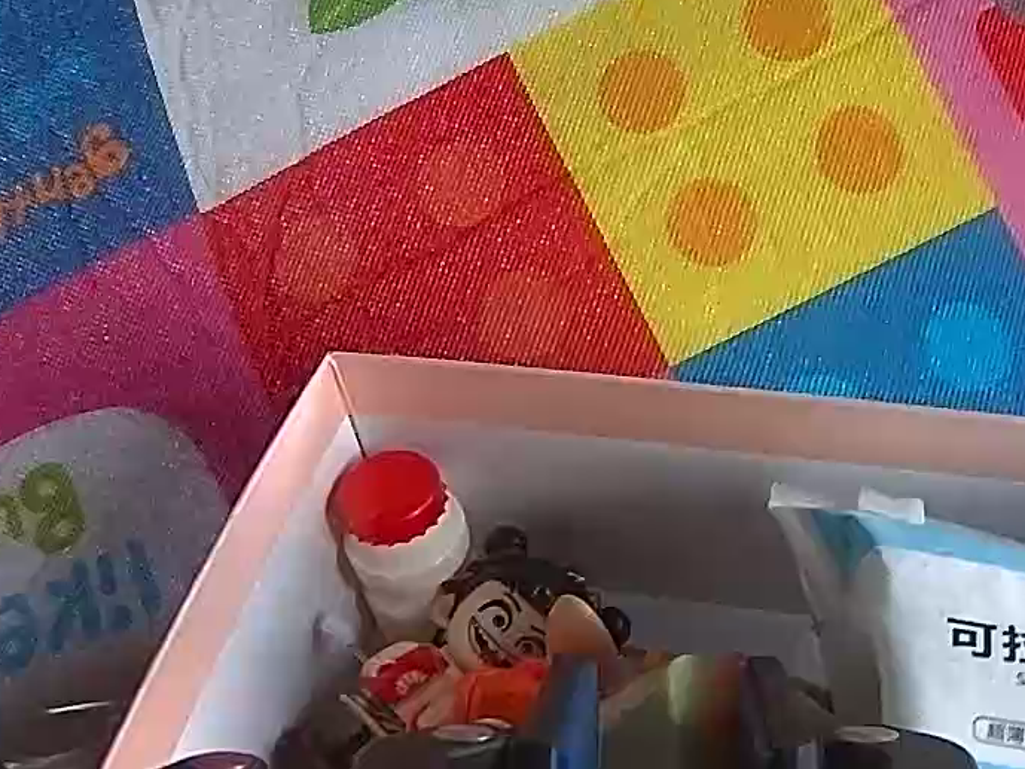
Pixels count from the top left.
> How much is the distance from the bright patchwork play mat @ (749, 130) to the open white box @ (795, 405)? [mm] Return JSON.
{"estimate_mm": 112}
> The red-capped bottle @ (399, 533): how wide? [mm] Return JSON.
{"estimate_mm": 25}
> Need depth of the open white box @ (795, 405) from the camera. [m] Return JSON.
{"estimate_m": 0.198}
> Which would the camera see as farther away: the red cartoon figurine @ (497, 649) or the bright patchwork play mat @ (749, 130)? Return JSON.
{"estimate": "bright patchwork play mat"}
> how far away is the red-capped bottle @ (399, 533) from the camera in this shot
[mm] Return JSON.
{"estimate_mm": 212}
